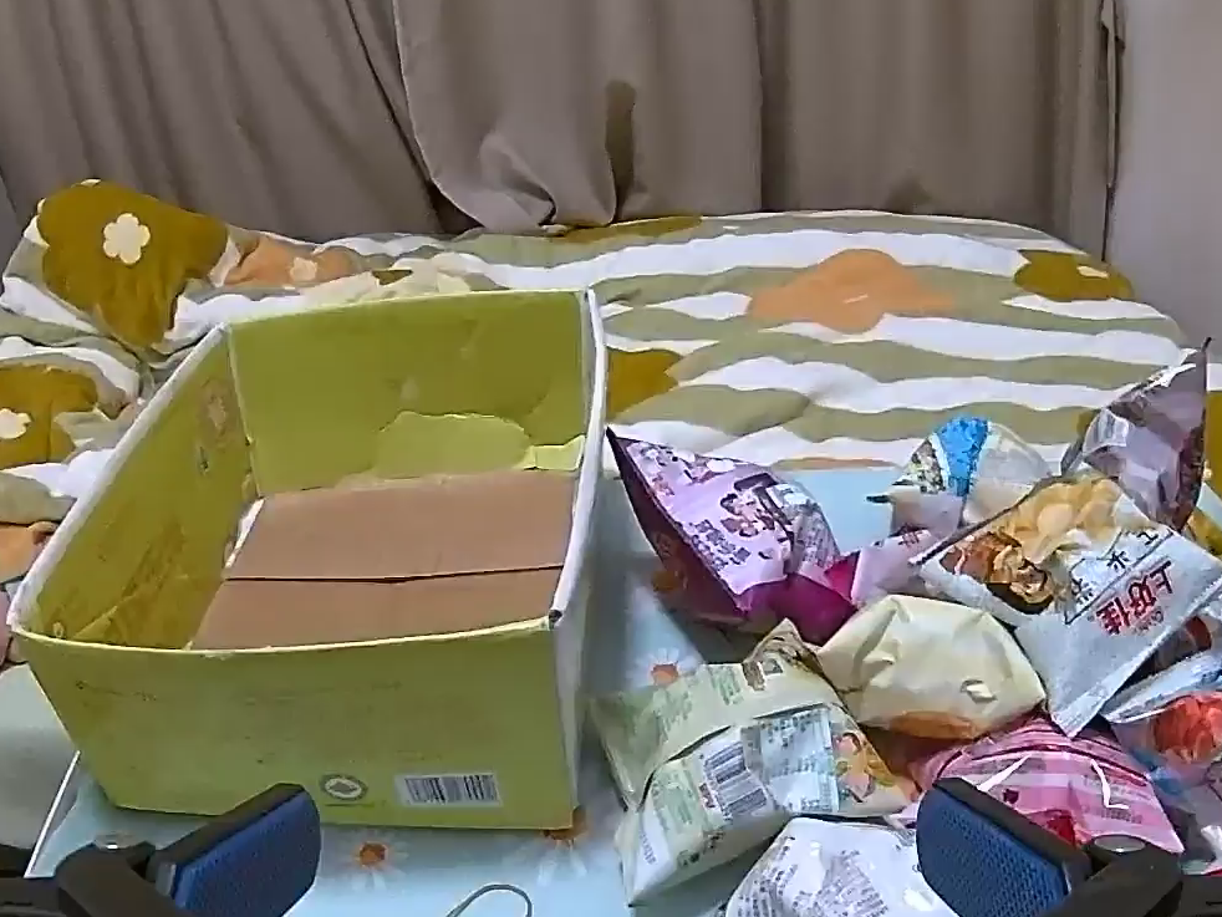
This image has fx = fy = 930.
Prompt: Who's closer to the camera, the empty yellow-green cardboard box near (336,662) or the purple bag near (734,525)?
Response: empty yellow-green cardboard box

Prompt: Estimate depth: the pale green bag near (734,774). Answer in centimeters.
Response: 35.1

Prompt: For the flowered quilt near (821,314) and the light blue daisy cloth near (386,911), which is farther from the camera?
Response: flowered quilt

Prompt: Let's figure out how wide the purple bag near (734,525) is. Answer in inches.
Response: 4.4

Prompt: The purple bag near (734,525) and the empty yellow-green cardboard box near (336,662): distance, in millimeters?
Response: 206

